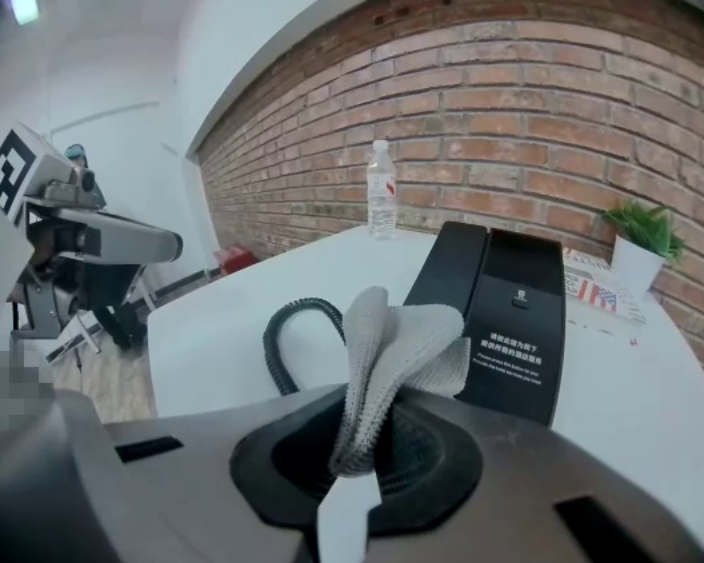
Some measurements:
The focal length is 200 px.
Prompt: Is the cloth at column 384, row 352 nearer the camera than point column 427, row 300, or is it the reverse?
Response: That's the cloth at column 384, row 352.

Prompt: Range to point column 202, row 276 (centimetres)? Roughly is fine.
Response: It's about 221 centimeters away.

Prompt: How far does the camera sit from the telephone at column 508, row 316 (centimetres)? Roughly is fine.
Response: Maybe 12 centimeters.

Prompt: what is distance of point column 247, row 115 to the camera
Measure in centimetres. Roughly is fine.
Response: Approximately 86 centimeters.

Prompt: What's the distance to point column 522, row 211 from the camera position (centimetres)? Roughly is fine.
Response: Depth: 34 centimeters.

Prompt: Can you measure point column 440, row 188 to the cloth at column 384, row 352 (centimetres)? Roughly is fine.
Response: It comes to 49 centimeters.

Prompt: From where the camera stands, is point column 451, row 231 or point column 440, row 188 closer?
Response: Point column 451, row 231 is nearer the lens.

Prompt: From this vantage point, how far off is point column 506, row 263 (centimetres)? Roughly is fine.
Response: Around 14 centimeters.

